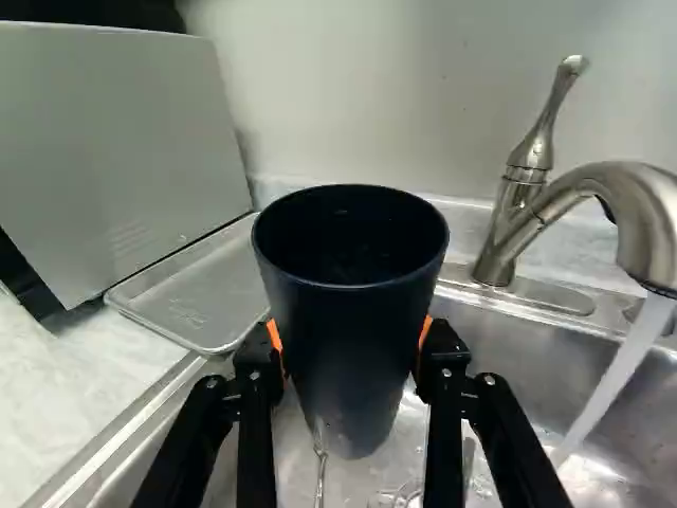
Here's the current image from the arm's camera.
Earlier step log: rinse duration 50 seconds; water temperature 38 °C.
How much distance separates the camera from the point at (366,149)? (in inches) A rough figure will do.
Estimated at 18 inches.
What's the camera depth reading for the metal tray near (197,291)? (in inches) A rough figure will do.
It's roughly 15 inches from the lens.
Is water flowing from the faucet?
Yes, it is.
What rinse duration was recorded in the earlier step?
50 seconds
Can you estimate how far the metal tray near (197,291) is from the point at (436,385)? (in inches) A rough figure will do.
Just about 15 inches.
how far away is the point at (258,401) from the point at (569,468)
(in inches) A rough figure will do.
19 inches
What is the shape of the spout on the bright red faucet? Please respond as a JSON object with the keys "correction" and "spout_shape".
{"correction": "The faucet is silver-coloured metal, not bright red.", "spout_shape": "curved"}
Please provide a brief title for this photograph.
Gripper Holding a Cup Above a Sink
